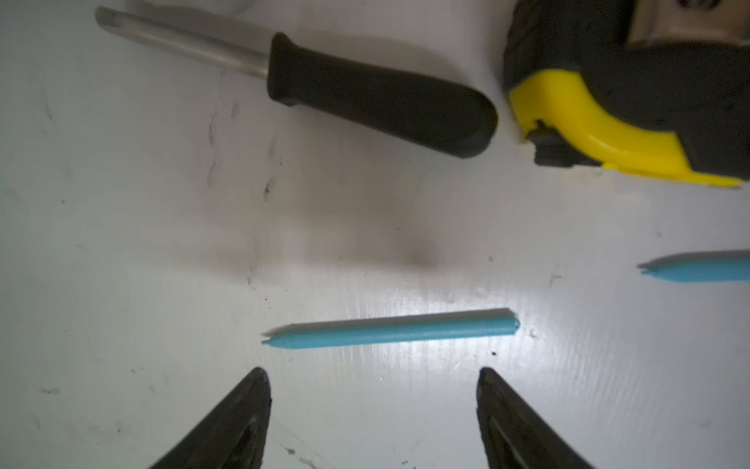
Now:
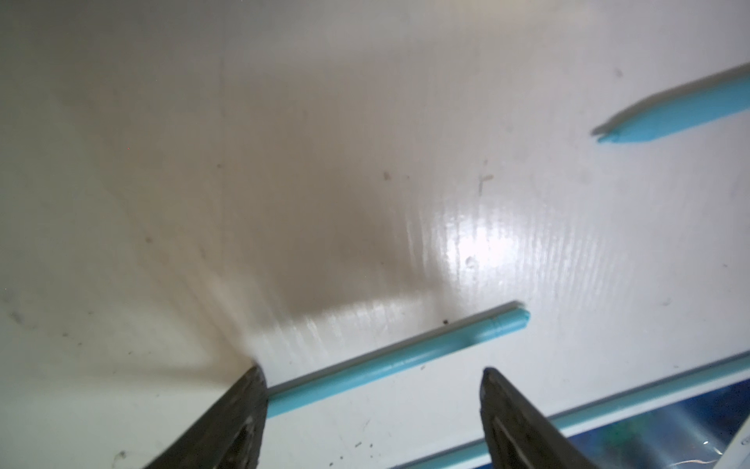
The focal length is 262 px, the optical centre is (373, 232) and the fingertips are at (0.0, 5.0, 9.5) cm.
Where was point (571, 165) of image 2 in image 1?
[619, 284]
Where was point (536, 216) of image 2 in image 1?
[589, 311]
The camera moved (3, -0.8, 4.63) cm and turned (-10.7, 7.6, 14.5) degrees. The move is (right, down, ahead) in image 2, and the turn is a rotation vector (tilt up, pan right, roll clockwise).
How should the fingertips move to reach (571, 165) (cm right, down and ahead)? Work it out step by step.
In image 1: (619, 284)
Lens distortion: small, but non-square pixels can throw off triangulation
Estimated depth ≈ 7.7 cm
Right of the camera = (x - centre x) · depth / focal length = (571 - 373) · 7.7 / 262 = 5.8 cm
Down from the camera = (y - centre y) · depth / focal length = (165 - 232) · 7.7 / 262 = -2.0 cm
Offset = (right, down, depth) - fingertips = (5.8, -2.0, 7.7) - (0.0, 5.0, 9.5) = (5.8, -7.0, -1.8) cm
Between the fingers? no
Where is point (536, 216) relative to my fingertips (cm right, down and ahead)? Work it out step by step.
In image 1: (589, 311)
Lens distortion: small
Without the rotation = (589, 311) rotated by (10.7, -7.6, -14.5) degrees = (538, 210)
Shift in y = 210 - 216 = -6 px, too small to triangulate
Estimated depth ≈ 8.3 cm
Right of the camera = (x - centre x) · depth / focal length = (536 - 373) · 8.3 / 262 = 5.2 cm
Down from the camera = (y - centre y) · depth / focal length = (216 - 232) · 8.3 / 262 = -0.5 cm
Offset = (right, down, depth) - fingertips = (5.2, -0.5, 8.3) - (0.0, 5.0, 9.5) = (5.2, -5.5, -1.2) cm
Between the fingers? no
